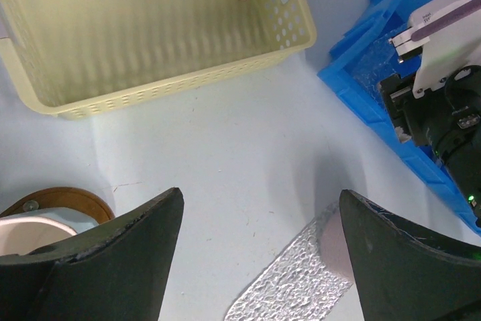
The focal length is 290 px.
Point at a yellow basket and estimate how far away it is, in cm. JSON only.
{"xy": [100, 55], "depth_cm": 31.9}
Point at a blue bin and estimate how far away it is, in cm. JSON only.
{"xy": [381, 22], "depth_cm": 33.9}
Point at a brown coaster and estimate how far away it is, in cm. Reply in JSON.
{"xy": [72, 198], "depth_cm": 28.1}
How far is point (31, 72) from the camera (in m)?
0.240
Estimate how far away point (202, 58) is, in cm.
36.4
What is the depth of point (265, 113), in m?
0.396
